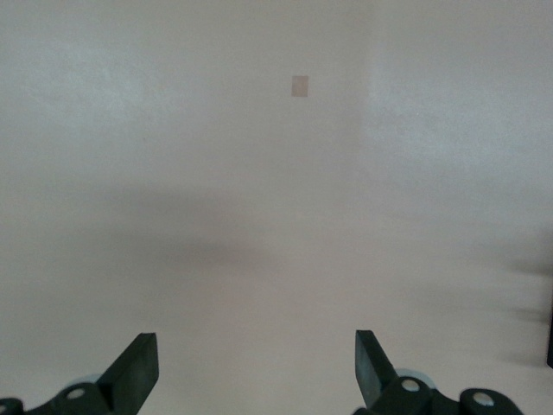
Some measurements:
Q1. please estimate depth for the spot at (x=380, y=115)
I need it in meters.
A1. I'd say 0.488m.

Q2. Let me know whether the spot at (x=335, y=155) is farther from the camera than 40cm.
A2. Yes.

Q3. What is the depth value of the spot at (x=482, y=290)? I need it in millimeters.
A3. Depth: 518mm.

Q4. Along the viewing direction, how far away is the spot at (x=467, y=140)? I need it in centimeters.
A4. Roughly 48.4cm from the viewpoint.

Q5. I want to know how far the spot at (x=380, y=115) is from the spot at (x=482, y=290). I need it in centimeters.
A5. About 31.4cm.

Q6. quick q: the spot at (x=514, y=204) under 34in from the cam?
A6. Yes.

